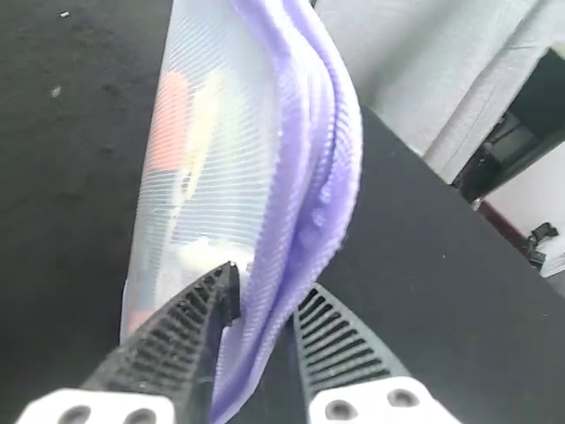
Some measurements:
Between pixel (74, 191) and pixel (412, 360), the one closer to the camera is pixel (74, 191).
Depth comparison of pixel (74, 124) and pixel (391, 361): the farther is pixel (74, 124).
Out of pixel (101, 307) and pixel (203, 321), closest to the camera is pixel (203, 321).
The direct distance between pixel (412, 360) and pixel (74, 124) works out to 32 cm.
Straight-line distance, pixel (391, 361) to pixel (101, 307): 21 cm.
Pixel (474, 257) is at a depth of 41 cm.
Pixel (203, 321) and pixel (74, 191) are 21 cm apart.
